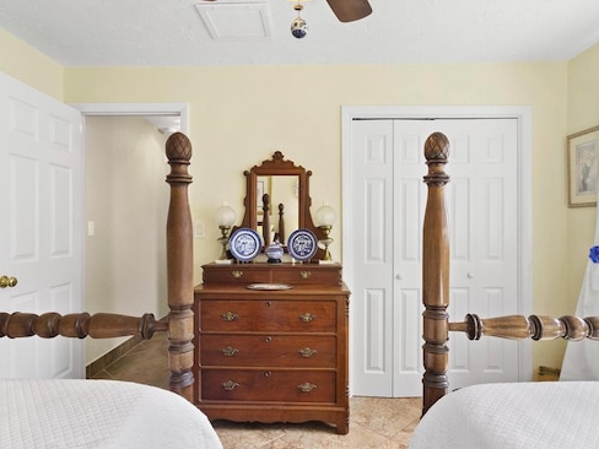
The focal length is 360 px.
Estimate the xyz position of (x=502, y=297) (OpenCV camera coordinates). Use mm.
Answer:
(1537, 554, 2748)

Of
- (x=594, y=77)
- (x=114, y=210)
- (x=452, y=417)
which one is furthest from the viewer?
(x=114, y=210)

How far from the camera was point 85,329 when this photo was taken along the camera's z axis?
3.90 feet

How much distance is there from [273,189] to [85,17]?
60.9 inches

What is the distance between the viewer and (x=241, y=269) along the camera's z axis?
2.47 m

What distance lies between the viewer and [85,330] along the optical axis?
1188 millimetres

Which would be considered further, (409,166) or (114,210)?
(114,210)

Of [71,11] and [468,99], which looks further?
[468,99]

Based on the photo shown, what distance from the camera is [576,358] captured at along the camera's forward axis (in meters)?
2.39

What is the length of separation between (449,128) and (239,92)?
1.61 metres

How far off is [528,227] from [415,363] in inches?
52.0

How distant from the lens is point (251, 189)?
2.72 meters

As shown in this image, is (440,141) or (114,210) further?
(114,210)

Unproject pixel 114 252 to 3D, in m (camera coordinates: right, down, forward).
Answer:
(-1.78, 0.27, 3.48)

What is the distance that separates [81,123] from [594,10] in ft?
11.3

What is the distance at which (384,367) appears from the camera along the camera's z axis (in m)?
2.74

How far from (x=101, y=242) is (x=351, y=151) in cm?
234

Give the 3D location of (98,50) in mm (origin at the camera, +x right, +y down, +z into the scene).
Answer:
(-1395, -1206, 2523)

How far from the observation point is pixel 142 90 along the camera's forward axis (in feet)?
9.11

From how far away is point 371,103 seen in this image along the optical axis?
2.74 metres

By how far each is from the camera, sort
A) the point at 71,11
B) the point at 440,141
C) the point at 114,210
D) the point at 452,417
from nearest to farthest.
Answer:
the point at 452,417, the point at 440,141, the point at 71,11, the point at 114,210

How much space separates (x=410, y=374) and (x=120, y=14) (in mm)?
3063

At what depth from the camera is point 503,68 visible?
2715mm
